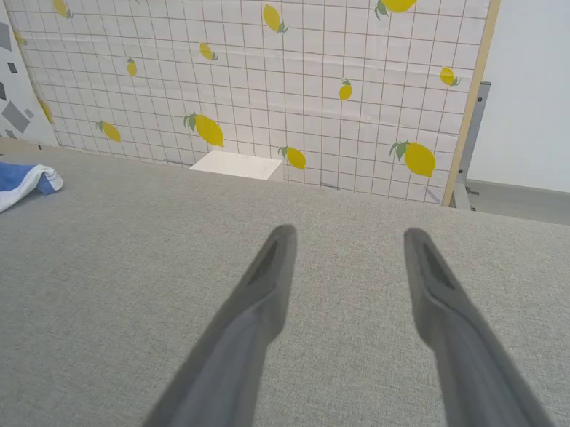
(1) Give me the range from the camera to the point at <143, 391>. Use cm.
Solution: 24 cm
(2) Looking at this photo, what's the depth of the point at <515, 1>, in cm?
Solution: 76 cm
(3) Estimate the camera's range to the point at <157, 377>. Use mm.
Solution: 249 mm
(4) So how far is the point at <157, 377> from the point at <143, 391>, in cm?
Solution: 1 cm
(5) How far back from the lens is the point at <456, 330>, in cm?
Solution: 7 cm
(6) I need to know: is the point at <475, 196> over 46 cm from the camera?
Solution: Yes
